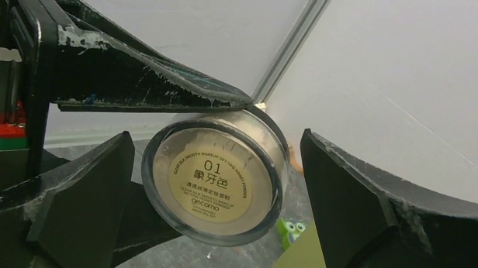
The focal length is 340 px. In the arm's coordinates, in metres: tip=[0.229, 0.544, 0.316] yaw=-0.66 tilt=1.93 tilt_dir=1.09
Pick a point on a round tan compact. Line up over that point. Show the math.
Round tan compact: at (216, 158)
Spot straight below the gripper: (216, 139)
Error right in the picture: about -0.001 m
Error up in the picture: about -0.016 m
Picture right, in the arm's axes = (cos(yaw), sin(yaw)) = (cos(-0.66), sin(-0.66)) = (0.790, -0.613)
Picture up, in the arm's axes = (-sin(yaw), cos(yaw)) = (0.613, 0.790)
Move = error right * picture right + error up * picture up = -0.001 * (0.790, -0.613) + (-0.016) * (0.613, 0.790) = (-0.011, -0.012) m
Target = tip + move = (0.229, 0.544) + (-0.011, -0.012) = (0.218, 0.532) m
Distance to move = sqrt((-0.011)^2 + (-0.012)^2) = 0.016 m
Lined up before the move (within 0.02 m)? 0.016 < 0.02, so yes
